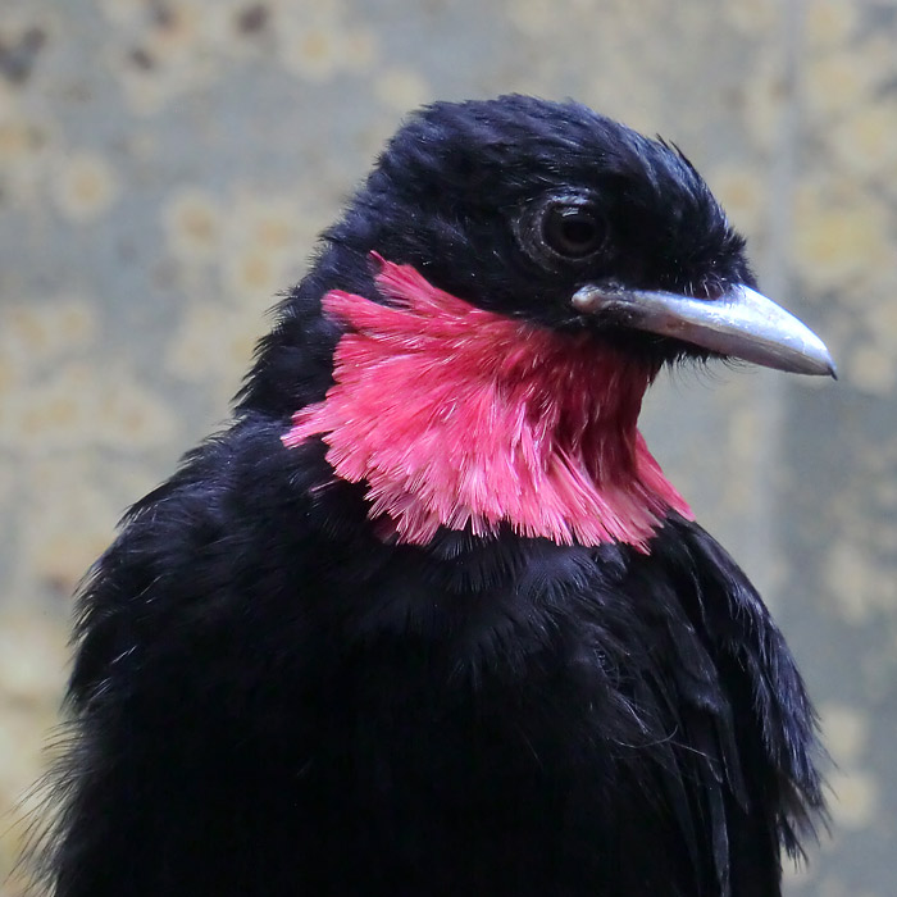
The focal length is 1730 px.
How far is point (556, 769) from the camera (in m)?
0.21
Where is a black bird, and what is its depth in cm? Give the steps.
Position in the image: (454, 564)
Opposite edges: (294, 891), (659, 141)
Span in the image = sqrt((659 - 294)**2 + (891 - 141)**2) = 834 px
True span ~ 10.5 cm
Distance from the camera = focal length * true span / span in the image = 1730 * 10.5 / 834 = 21.8 cm
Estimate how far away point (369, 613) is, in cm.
20.7
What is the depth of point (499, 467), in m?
0.21
